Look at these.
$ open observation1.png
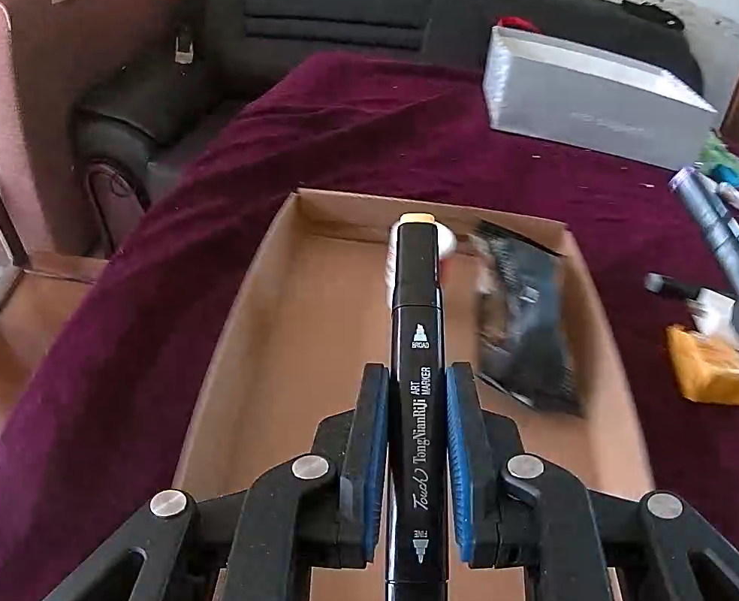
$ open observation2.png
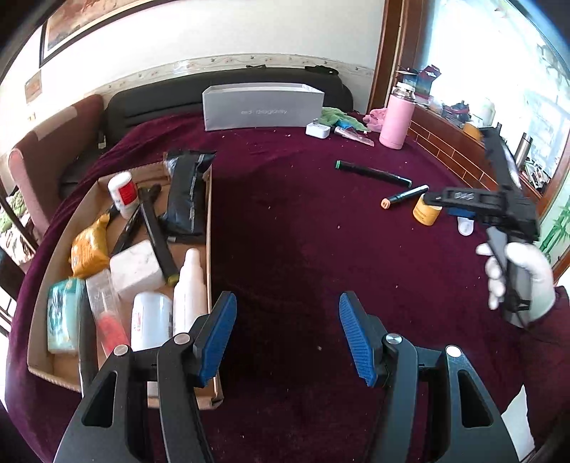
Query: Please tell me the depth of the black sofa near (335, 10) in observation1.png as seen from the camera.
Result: I'd estimate 125.6 cm.
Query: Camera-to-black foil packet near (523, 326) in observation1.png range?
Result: It's 24.0 cm away.
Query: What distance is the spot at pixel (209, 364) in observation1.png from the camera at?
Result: That's 24.4 cm.
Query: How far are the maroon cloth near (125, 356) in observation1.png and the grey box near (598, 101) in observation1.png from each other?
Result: They're about 50.9 cm apart.
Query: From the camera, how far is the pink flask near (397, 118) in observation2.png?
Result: Approximately 41.6 cm.
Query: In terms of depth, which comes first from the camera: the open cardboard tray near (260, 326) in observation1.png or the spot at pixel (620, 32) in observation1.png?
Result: The open cardboard tray near (260, 326) in observation1.png is closer to the camera.
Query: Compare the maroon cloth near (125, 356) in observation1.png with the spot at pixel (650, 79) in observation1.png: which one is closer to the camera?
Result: The maroon cloth near (125, 356) in observation1.png is closest.
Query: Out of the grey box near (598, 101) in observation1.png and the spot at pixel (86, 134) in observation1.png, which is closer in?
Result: It's the grey box near (598, 101) in observation1.png.
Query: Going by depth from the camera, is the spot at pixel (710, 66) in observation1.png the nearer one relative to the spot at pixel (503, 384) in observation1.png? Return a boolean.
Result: false
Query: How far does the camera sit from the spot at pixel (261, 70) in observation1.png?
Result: It's roughly 130.6 cm from the lens.
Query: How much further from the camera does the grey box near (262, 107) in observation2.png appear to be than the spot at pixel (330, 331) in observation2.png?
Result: The grey box near (262, 107) in observation2.png is 25.9 cm farther back.
